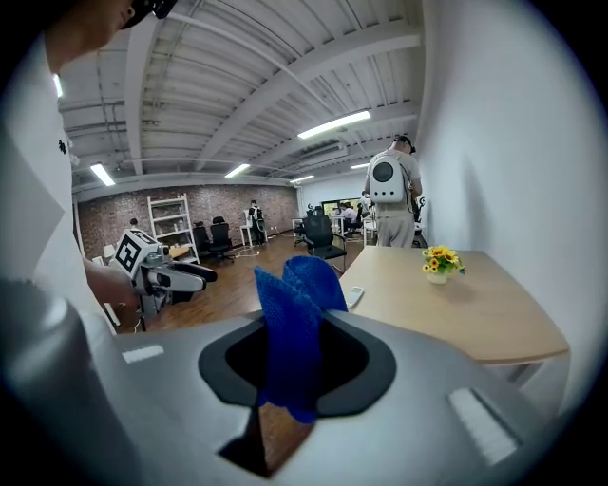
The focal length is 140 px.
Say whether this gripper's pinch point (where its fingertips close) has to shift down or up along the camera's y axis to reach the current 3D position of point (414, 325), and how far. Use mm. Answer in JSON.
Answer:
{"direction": "down", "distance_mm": 216}

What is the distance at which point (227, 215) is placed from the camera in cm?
438.4

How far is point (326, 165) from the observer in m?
5.147

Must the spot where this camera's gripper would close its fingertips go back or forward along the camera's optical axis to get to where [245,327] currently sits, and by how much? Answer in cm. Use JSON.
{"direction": "back", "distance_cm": 3.4}

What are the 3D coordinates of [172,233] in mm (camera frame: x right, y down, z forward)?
(-3175, -172, 2721)

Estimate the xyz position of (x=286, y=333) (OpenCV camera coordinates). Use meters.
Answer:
(-0.011, 0.058, 0.079)

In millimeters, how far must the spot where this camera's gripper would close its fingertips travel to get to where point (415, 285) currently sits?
690

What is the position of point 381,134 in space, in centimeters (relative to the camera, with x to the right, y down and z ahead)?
(193.7, -267.5, 287.0)

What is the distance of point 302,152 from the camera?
3787mm

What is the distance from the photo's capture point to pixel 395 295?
51.3 centimetres

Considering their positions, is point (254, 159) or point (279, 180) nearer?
point (254, 159)

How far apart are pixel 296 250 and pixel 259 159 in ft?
9.117

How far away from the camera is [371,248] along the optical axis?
3.701 ft

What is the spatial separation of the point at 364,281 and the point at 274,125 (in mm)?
3132

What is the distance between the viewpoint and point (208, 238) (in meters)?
3.605

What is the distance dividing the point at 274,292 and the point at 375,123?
122.93 inches

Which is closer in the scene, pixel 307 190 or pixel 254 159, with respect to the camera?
pixel 254 159

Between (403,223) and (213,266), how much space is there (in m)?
3.767

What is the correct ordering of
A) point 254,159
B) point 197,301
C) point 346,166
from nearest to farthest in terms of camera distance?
point 197,301 → point 254,159 → point 346,166

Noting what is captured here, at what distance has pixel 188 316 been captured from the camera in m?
1.390

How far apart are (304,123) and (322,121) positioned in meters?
0.366

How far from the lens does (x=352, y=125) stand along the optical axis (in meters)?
2.137

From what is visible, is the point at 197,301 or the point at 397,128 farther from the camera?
the point at 397,128

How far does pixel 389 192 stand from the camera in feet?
3.552

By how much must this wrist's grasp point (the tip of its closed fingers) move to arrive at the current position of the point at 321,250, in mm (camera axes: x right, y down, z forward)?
(264, 97, 2039)

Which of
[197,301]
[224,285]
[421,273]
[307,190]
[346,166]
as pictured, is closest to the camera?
[421,273]

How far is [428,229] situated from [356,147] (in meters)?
2.904
